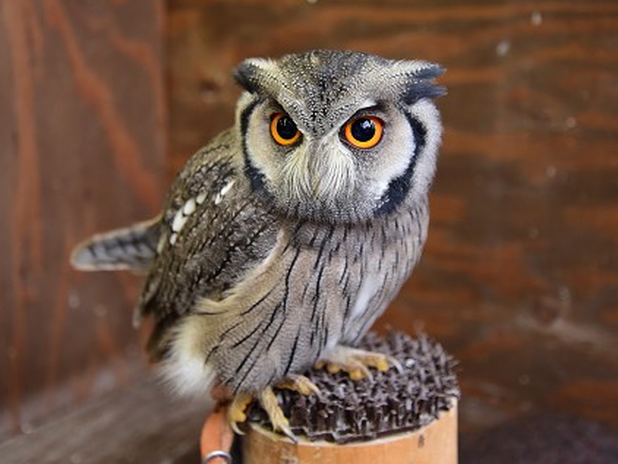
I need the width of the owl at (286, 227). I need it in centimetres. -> The owl at (286, 227) has a width of 9.8 cm.
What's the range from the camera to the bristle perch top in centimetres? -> Along the camera's viewing axis, the bristle perch top is 56.0 cm out.
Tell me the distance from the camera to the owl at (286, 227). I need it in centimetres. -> Looking through the camera, the owl at (286, 227) is about 54.8 cm away.
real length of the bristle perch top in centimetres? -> A ruler laid along the bristle perch top would read about 8.4 cm.
